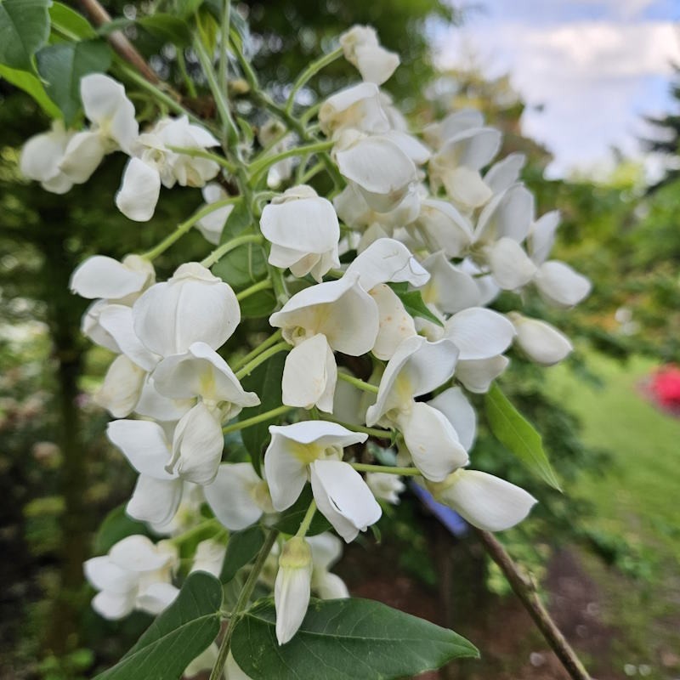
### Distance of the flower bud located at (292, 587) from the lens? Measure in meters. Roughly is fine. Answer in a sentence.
The distance between the lens and the flower bud located at (292, 587) is 0.19 m.

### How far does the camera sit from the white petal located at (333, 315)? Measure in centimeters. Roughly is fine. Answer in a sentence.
From the viewpoint of this photo, the white petal located at (333, 315) is 18 cm away.

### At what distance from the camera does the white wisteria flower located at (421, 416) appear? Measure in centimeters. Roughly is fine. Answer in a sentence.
From where the picture was taken, the white wisteria flower located at (421, 416) is about 19 cm away.

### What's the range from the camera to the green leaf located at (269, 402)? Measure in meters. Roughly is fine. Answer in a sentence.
The range from the camera to the green leaf located at (269, 402) is 0.20 m.

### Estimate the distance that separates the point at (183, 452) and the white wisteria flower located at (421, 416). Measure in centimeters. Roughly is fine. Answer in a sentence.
The real-world distance between the point at (183, 452) and the white wisteria flower located at (421, 416) is approximately 5 cm.

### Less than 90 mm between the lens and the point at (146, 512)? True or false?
false

